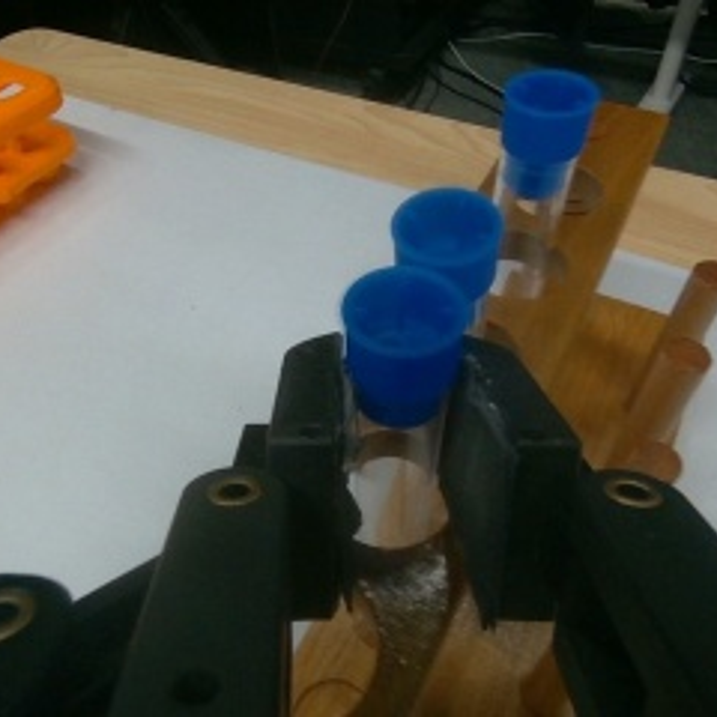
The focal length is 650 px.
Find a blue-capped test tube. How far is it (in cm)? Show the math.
Location: (548, 97)
Edges: (529, 296), (555, 71)
Size in pixels = √((555 - 529)² + (296 - 71)²) = 226 px
Physical size ≈ 4.3 cm
Distance = focal length × physical size / size in pixels = 650 × 4.3 / 226 = 12.4 cm
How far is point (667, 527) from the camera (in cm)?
6.3
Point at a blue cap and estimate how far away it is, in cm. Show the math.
Location: (404, 306)
Edges: (406, 267), (406, 425)
Size in pixels = 425 - 267 = 158 px
Physical size ≈ 1.9 cm
Distance = focal length × physical size / size in pixels = 650 × 1.9 / 158 = 7.8 cm
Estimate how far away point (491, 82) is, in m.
1.59
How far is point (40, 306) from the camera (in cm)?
27.1
